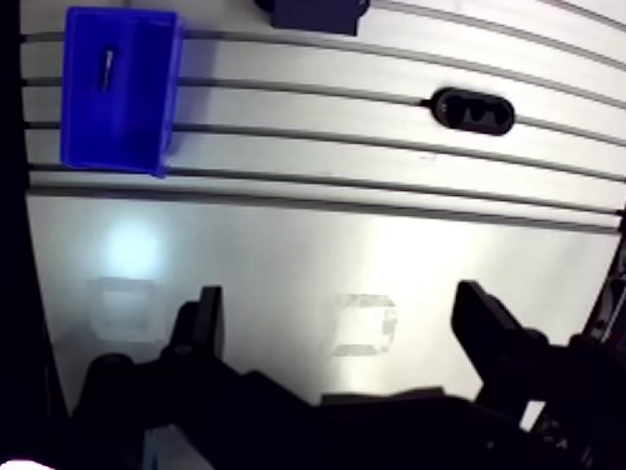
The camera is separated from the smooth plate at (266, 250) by 549 mm.
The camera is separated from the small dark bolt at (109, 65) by 433 mm.
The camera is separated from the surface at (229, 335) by 597 mm.
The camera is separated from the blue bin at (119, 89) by 457 mm.
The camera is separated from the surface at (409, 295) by 600 mm.
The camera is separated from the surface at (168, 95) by 402 mm.
